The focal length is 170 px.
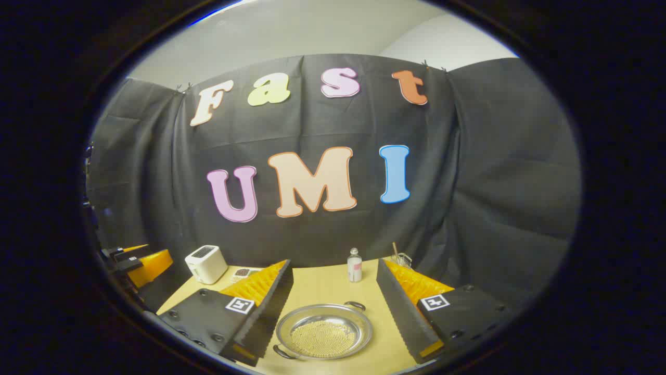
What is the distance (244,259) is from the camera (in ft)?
2.446

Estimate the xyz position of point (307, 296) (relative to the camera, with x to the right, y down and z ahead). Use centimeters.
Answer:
(-10.9, 49.1, 55.6)

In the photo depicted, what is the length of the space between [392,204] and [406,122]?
503 mm

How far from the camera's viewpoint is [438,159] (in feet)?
2.547

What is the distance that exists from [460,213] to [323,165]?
82.5 centimetres

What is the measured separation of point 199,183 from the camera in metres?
0.625

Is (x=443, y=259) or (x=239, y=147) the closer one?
(x=239, y=147)

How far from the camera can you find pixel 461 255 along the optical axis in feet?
2.313

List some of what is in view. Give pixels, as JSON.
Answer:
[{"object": "shallow round steel pot", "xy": [323, 331]}]

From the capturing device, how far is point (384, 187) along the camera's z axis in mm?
792

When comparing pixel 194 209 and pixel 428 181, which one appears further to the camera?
pixel 428 181

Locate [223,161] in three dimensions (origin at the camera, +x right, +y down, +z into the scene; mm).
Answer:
(-530, -166, 665)

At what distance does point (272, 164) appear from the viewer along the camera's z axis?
70.6 cm

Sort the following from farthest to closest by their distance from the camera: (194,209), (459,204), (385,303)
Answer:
(459,204), (194,209), (385,303)

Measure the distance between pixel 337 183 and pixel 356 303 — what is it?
1.905 ft

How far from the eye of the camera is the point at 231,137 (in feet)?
2.194

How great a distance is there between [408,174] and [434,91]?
0.678m

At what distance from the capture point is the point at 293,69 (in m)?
0.645
